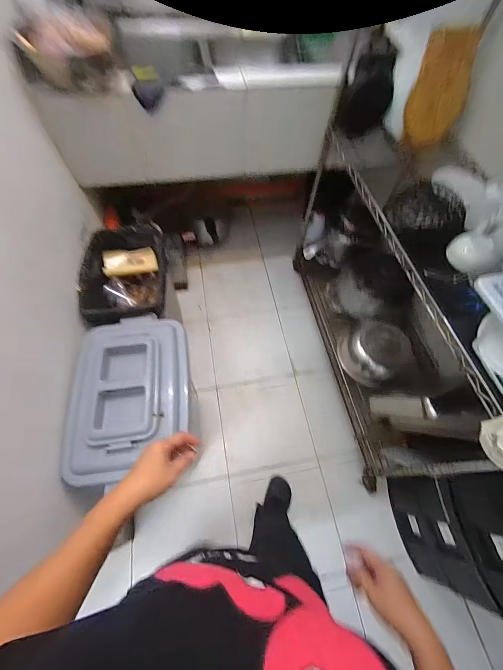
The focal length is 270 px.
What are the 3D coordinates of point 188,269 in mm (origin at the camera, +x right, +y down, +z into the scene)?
(-379, -394, 1650)

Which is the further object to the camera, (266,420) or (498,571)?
(266,420)

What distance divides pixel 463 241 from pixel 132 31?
1512 millimetres

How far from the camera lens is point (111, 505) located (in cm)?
34.4

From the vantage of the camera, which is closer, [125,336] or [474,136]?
[125,336]

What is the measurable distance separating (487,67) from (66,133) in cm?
146.1

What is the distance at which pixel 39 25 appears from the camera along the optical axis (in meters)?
0.784

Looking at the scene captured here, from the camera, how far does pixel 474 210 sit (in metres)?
0.745

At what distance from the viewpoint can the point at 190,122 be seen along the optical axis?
0.959m

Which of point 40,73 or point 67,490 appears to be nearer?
point 67,490

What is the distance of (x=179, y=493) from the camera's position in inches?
44.79

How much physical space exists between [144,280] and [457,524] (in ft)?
4.459

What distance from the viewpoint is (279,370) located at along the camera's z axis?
4.588 ft

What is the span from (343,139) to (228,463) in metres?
1.395

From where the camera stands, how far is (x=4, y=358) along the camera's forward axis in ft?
1.411

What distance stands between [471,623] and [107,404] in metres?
1.521

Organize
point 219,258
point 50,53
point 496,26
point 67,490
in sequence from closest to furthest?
point 67,490, point 50,53, point 496,26, point 219,258

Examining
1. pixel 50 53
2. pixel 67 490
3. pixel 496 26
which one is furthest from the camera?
pixel 496 26

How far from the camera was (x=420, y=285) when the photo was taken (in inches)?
27.70

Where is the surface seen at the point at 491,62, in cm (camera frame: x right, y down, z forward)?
(81.6, -92.9, 93.6)

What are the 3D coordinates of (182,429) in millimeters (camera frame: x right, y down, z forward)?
(-185, 255, 739)

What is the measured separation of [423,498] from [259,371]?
81.3 cm

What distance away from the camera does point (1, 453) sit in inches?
16.82
